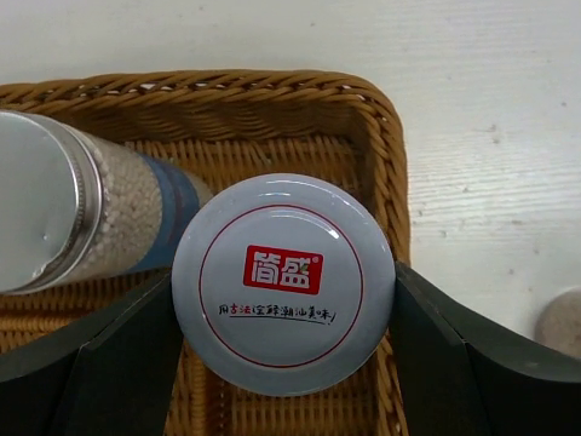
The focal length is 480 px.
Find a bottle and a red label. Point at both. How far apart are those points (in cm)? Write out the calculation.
Bottle: pixel (29, 204), depth: about 14.6 cm
Red label: pixel (277, 269), depth: about 12.7 cm
Difference in the image plane: about 8.0 cm
Depth difference = 14.6 - 12.7 = 1.9 cm
Straight-line distance = sqrt(difference in the image plane^2 + depth difference^2) = sqrt(8.0^2 + 1.9^2) = 8.2 cm
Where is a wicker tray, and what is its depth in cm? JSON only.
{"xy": [231, 125], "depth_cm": 27.7}
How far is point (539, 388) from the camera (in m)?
0.052
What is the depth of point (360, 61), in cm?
30.2
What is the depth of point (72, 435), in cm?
7.5
